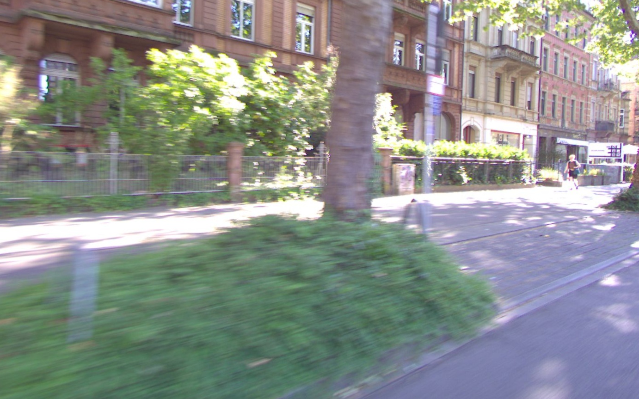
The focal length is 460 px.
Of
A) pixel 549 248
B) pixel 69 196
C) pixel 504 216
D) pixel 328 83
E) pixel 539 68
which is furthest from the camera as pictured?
pixel 539 68

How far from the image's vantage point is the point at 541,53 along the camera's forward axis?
37158mm

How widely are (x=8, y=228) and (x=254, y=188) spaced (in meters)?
5.73

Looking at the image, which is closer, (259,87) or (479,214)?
(479,214)

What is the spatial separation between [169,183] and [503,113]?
28.3m

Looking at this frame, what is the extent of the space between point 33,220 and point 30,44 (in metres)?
7.02

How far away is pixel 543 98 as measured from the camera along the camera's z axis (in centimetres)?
3809

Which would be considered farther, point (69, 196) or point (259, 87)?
point (259, 87)

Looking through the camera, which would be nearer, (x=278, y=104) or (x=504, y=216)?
(x=504, y=216)

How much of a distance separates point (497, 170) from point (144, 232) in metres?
17.8

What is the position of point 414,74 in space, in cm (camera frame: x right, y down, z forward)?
(495, -626, 2372)

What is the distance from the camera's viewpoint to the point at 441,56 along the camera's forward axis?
15.4 feet

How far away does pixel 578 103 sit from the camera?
1717 inches

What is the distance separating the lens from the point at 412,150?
1683 centimetres

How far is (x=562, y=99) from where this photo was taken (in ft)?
134

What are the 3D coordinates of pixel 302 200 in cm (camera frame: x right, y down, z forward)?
(-21, 1, 547)

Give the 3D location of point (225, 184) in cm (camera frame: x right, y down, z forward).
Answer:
(-232, -36, 1118)

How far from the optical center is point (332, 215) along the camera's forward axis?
464 centimetres

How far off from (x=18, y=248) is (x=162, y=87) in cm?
606

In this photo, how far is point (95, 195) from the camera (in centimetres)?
904

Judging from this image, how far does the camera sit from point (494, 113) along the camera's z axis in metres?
31.9

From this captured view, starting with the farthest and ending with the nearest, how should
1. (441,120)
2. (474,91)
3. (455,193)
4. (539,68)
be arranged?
(539,68), (474,91), (441,120), (455,193)

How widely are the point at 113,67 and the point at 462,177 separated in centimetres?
1317
